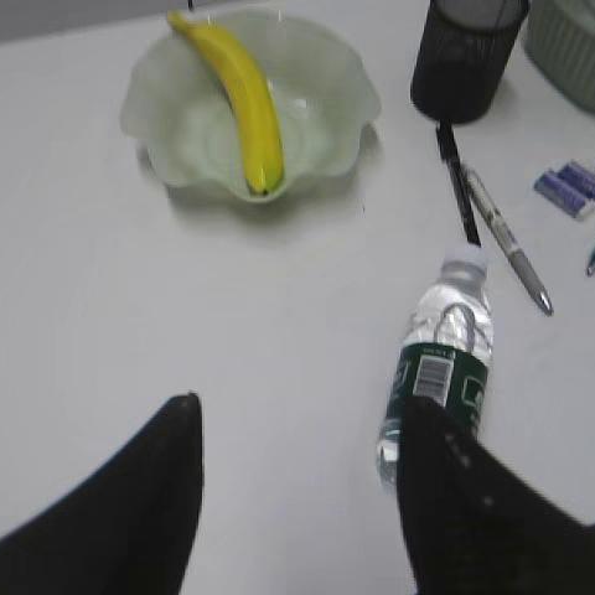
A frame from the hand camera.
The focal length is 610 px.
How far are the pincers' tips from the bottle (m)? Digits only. 0.295
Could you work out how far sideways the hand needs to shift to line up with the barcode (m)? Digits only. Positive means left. -0.089
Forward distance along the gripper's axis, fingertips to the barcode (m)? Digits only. 0.240
